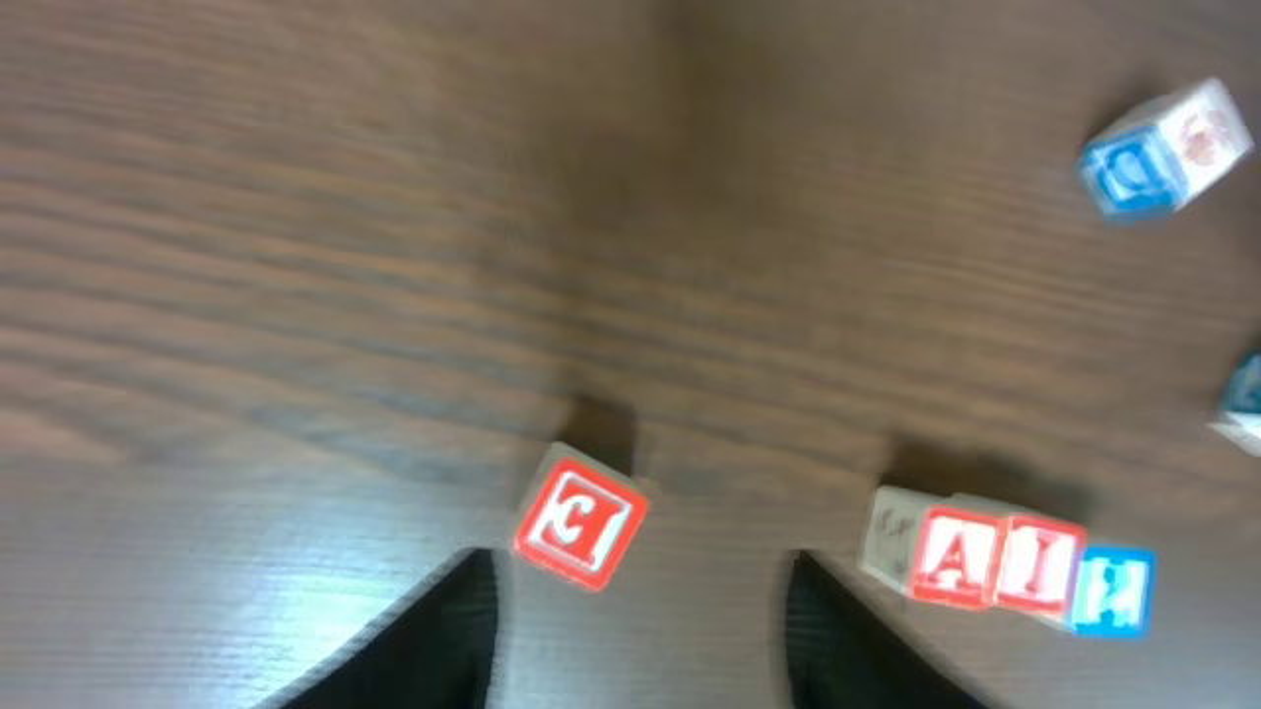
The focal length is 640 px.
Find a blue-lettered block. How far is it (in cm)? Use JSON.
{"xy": [1118, 570], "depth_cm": 21.5}
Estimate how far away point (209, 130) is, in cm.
18.8
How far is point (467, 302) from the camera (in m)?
0.203
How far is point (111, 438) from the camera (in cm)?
18.4
